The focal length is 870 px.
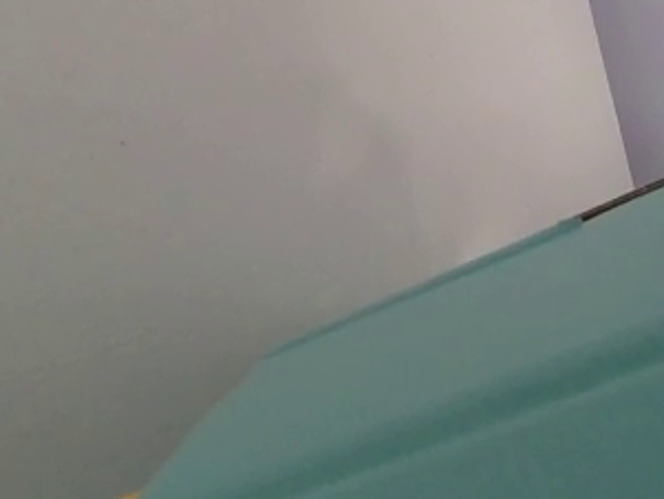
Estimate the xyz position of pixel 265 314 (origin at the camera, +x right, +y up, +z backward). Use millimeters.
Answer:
(-17, -16, -216)

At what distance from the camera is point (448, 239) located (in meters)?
0.33

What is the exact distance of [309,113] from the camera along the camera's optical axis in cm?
25.1

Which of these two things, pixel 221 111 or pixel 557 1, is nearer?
pixel 221 111

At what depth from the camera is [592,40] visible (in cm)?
62.4

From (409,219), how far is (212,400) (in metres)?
0.13

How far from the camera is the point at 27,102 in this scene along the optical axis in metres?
0.16

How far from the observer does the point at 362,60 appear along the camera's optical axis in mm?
288

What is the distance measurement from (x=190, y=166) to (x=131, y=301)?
39 millimetres

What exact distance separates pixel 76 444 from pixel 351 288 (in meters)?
0.12

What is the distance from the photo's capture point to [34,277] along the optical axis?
154 millimetres

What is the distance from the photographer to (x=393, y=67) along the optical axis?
0.31m

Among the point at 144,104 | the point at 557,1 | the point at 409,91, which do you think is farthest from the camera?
the point at 557,1

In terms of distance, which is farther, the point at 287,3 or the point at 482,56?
the point at 482,56

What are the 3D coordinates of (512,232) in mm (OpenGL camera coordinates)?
(80, 8, -396)

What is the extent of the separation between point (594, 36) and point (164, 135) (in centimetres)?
51.7

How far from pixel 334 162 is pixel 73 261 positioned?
4.41 inches

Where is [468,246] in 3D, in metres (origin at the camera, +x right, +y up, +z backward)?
(0.053, 0.002, -0.345)

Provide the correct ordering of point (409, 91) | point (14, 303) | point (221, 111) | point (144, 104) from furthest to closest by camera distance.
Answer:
point (409, 91), point (221, 111), point (144, 104), point (14, 303)

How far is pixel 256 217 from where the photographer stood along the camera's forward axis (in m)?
0.22

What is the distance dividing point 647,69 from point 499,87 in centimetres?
28.9

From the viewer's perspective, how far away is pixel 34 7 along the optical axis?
162mm

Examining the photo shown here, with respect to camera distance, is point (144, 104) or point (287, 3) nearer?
point (144, 104)
